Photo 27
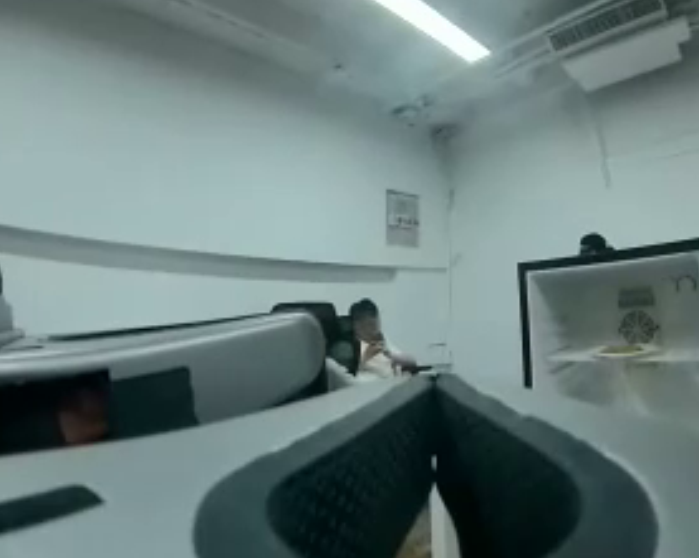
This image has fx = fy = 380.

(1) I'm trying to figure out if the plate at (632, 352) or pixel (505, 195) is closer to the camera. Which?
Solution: It's the plate at (632, 352).
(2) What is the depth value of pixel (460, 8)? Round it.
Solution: About 2.4 meters from the camera.
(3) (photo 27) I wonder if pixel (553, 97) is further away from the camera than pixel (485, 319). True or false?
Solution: False.
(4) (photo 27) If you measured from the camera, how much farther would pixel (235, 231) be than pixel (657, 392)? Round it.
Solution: It's 2.1 meters deeper.
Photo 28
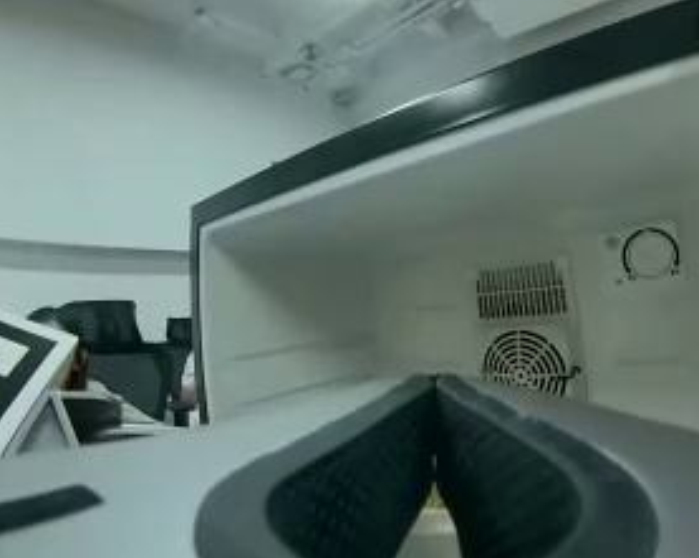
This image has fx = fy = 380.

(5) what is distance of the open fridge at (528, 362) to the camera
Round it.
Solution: It's 0.3 meters away.
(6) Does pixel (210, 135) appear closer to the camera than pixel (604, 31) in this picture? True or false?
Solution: False.
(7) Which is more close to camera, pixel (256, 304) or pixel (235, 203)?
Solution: It looks like pixel (235, 203) is nearer.
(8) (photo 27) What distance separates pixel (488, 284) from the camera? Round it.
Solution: Its depth is about 3.6 meters.
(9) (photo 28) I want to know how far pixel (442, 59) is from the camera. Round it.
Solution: 2.8 meters, roughly.
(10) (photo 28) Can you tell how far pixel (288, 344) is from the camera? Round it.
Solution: Somewhere near 0.4 meters.
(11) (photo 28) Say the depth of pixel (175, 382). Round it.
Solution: 1.4 meters, roughly.
